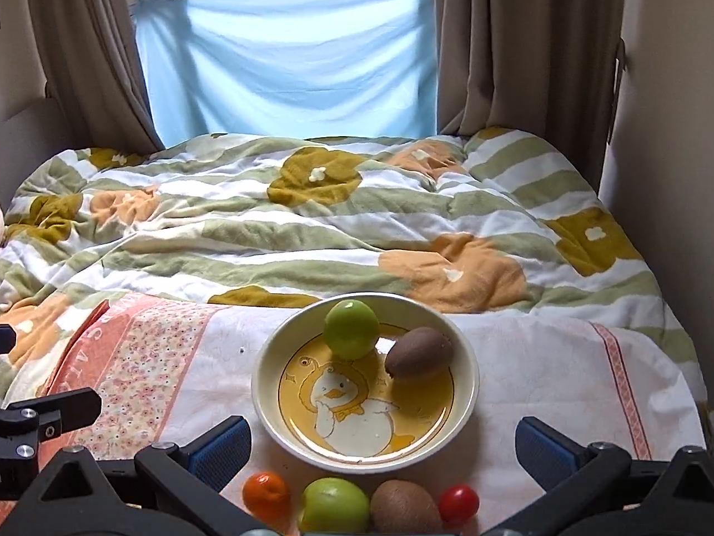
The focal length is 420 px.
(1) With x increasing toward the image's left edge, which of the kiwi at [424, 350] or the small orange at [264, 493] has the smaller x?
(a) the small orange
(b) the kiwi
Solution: (b) the kiwi
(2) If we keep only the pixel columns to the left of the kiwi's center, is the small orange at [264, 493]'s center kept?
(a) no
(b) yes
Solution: (b) yes
